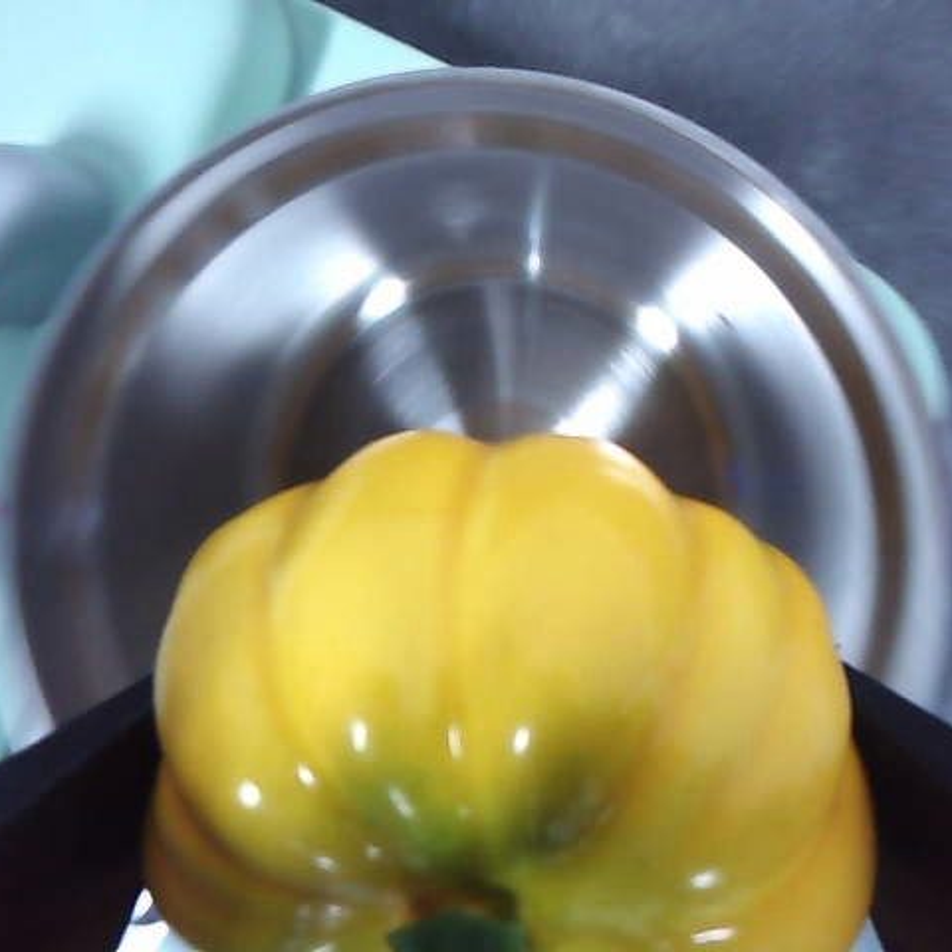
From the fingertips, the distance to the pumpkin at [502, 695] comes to 4.9 cm.
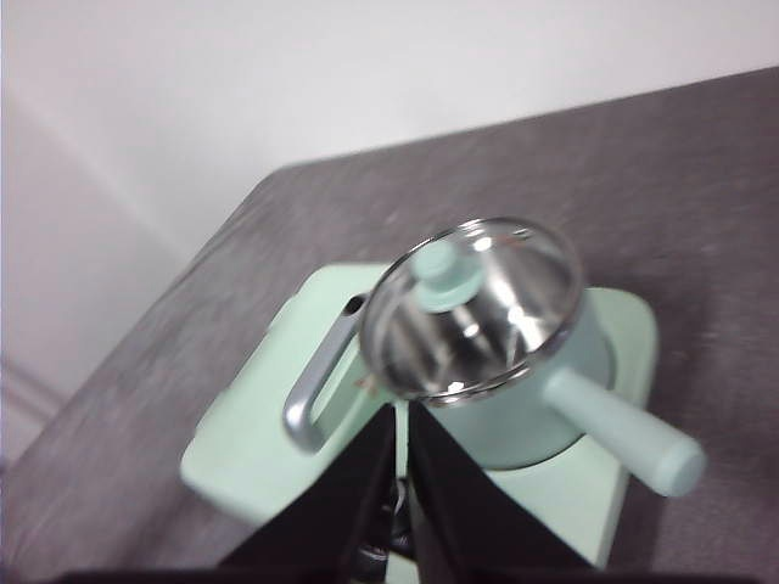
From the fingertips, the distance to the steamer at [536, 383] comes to 20.9 cm.
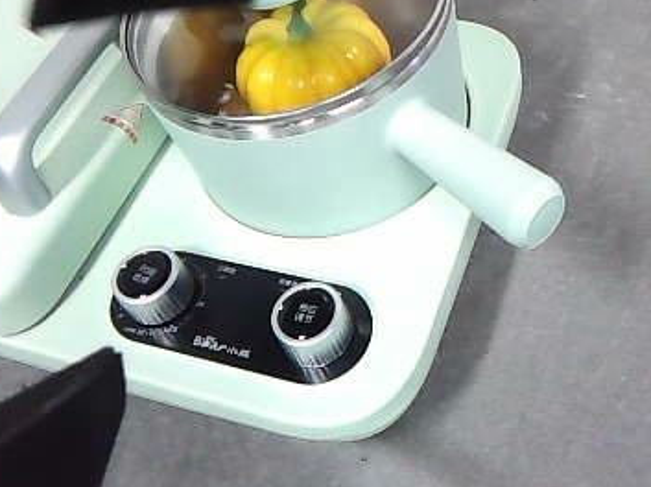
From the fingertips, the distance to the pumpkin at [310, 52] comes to 32.0 cm.
